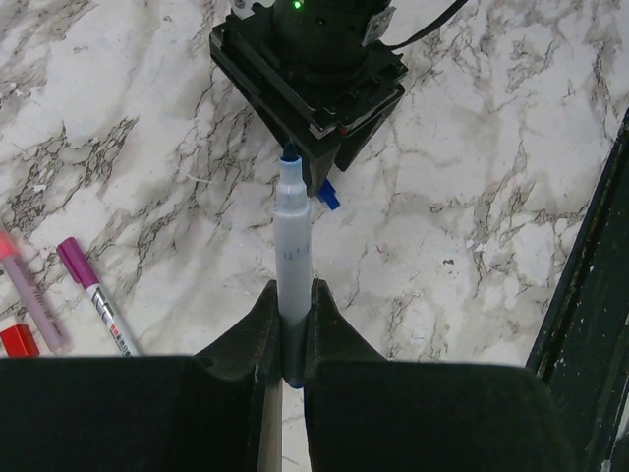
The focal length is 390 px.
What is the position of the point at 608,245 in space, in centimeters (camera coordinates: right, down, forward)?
(26.2, 0.4, 34.2)

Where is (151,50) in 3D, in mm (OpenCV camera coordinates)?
(-146, -167, 335)

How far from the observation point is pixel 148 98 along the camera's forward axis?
0.323 meters

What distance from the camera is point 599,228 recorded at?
0.346 metres

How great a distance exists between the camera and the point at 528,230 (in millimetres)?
335

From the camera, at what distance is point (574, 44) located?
39.6cm

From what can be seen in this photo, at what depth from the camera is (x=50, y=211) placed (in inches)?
11.42

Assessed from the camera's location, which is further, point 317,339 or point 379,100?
point 379,100

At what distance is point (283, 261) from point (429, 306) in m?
0.238

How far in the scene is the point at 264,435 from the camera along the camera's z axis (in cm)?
6.6

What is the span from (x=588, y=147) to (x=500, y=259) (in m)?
0.154

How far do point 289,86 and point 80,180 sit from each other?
0.196 m

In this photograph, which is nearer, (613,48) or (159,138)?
(159,138)

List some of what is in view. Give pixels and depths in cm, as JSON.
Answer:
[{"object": "pale grey-white pen", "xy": [294, 245], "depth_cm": 9.2}, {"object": "pale pink pen", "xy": [29, 295], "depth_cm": 26.4}, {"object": "red cap", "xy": [19, 340], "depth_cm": 25.6}, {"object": "magenta-ended pen", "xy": [94, 295], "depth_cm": 27.0}]

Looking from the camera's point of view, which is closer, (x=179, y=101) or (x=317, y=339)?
(x=317, y=339)

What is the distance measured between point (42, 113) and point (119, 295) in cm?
16.5

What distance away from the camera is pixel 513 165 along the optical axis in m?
0.350

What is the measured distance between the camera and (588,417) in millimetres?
301
